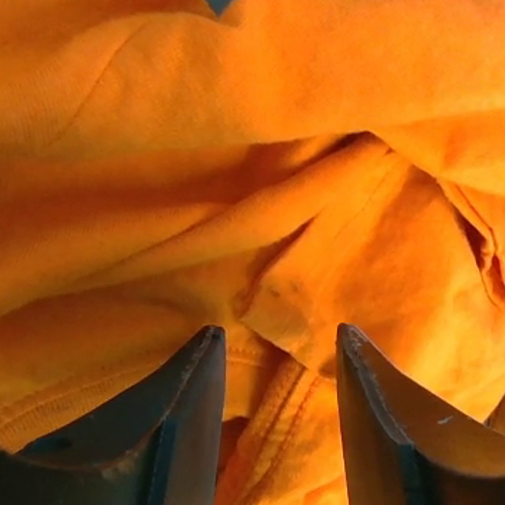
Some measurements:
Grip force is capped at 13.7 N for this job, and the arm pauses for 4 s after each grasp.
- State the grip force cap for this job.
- The grip force is capped at 13.7 N.
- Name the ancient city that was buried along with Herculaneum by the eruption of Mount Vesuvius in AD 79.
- Pompeii
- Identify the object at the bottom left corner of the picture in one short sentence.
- It is a dark finger of the gripper.
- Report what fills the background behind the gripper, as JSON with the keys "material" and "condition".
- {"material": "fabric", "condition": "wrinkled"}
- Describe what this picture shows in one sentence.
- Two dark gripper fingers reach in over a rumpled piece of bright orange fabric with visible seams.
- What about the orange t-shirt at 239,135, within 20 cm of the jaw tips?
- yes
